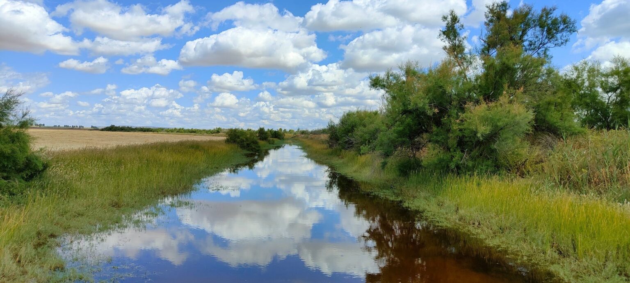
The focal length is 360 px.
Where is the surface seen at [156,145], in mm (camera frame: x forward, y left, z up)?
(26047, 11558, -283)

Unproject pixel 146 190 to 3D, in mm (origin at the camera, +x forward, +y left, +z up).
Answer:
(12180, 5740, -1653)

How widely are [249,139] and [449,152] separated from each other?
115 feet

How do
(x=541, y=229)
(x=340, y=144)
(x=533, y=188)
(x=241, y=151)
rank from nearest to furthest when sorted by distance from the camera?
(x=541, y=229)
(x=533, y=188)
(x=340, y=144)
(x=241, y=151)

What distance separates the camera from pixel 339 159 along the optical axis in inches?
1144

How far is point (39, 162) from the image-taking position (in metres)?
9.03

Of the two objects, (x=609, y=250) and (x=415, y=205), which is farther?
(x=415, y=205)

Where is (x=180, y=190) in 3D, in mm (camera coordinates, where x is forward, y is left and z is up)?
(13547, 5081, -1869)

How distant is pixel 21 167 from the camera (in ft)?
28.8

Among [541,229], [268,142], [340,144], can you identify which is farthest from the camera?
[268,142]

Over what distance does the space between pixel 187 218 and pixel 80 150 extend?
1205 centimetres

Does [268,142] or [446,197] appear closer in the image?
[446,197]

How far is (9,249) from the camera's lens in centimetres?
557

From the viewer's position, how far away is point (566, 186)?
371 inches

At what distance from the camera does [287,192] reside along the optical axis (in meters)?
14.9

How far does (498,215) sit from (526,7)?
25.0 meters

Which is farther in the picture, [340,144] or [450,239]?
[340,144]

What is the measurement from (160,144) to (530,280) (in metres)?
25.7

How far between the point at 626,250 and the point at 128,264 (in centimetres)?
809

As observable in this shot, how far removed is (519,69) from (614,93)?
1074 centimetres

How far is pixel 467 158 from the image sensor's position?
11617mm

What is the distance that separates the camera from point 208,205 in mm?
11531

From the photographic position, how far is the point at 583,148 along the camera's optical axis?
11070mm
